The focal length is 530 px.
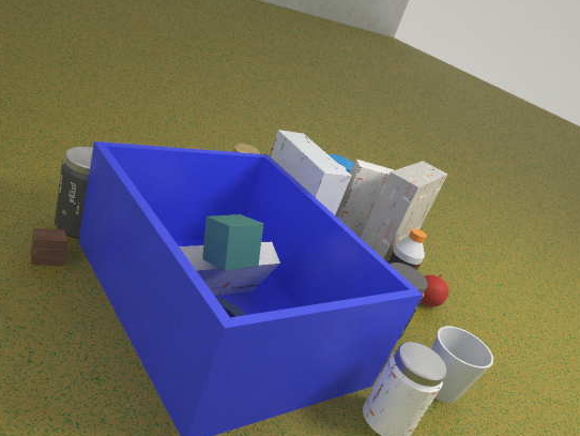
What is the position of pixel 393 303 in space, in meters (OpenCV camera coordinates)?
(0.129, 0.107, 0.657)

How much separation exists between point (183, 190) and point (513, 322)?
71.0cm

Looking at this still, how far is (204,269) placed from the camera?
2.386ft

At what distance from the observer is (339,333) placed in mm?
626

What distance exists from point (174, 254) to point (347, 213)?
0.58m

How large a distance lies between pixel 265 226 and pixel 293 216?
80 millimetres

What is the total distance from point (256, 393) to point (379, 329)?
7.13 inches

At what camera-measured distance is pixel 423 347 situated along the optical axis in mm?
679

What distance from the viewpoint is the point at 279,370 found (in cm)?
59.7

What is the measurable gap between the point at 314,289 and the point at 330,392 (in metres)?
0.19

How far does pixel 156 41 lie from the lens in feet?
7.07

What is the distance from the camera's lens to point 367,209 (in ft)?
3.65

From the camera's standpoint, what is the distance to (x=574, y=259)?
1.54 metres

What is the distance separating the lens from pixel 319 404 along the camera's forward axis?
693mm

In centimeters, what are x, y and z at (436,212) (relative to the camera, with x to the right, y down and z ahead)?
(41.2, -1.5, 150.3)

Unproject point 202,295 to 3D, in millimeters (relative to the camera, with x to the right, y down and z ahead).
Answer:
(-88, 78, 536)

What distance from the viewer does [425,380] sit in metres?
0.63
